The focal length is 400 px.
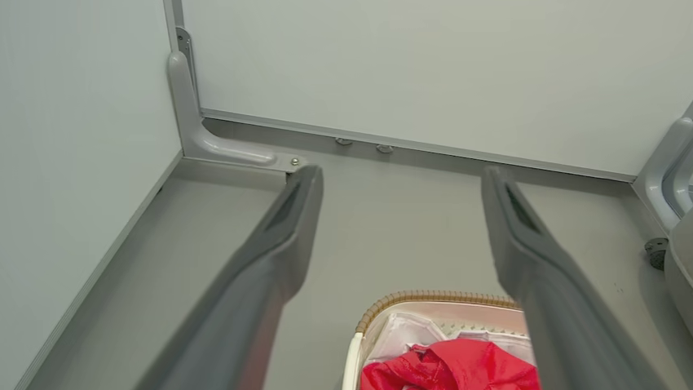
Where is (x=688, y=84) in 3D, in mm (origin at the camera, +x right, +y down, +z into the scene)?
(643, -205, 656)

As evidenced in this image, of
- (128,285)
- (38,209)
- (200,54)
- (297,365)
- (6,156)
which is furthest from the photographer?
(200,54)

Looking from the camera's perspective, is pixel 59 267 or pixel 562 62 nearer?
pixel 59 267

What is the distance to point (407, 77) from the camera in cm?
70.9

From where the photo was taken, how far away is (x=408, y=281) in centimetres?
65.5

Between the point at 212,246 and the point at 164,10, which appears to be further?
the point at 212,246

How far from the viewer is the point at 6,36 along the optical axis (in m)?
0.33

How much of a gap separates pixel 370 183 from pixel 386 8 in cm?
34.0

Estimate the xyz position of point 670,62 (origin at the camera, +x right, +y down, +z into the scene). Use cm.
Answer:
(58.8, -23.8, 63.4)

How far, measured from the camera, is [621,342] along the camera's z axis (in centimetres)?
6.0

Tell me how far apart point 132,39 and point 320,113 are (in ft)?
1.16

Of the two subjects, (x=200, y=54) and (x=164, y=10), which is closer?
(x=164, y=10)

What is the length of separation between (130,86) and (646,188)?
955 mm

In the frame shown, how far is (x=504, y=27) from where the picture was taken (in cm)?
63.0

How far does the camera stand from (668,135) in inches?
28.56

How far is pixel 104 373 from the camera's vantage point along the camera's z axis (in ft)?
1.73

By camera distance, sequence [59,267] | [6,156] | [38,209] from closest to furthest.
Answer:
[6,156]
[38,209]
[59,267]

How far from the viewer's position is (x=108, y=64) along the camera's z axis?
464mm

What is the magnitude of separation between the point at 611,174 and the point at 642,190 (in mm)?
68

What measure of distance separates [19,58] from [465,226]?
26.51 inches

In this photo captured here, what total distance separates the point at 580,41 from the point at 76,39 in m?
0.72

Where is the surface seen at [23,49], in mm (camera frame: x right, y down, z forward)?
(-273, -123, 345)

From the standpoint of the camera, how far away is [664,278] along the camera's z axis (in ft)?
2.29
